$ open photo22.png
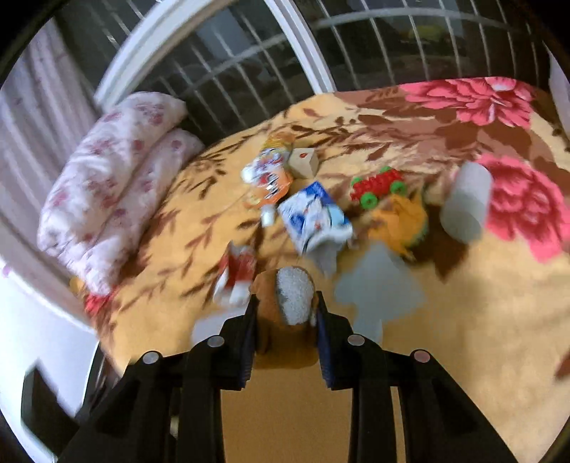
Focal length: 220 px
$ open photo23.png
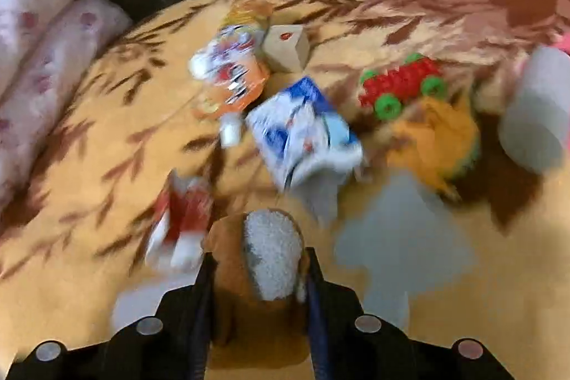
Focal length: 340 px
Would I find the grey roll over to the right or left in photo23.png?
right
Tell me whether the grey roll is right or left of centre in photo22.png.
right
